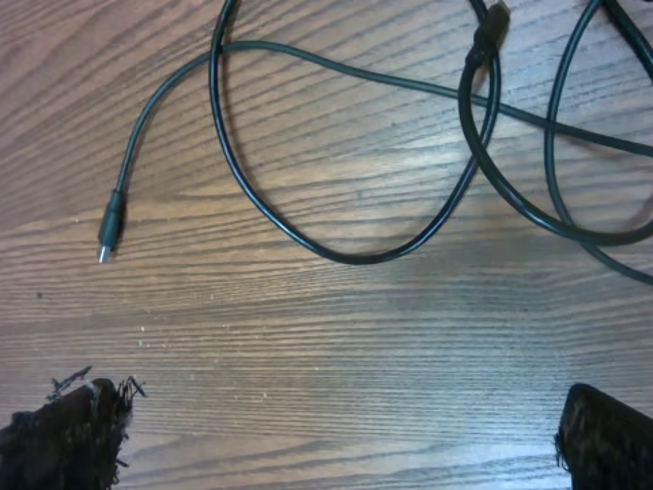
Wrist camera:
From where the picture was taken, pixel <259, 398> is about 28.1 cm away.
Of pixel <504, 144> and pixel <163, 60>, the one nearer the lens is pixel <504, 144>.
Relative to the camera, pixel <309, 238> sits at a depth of 24.9 cm.
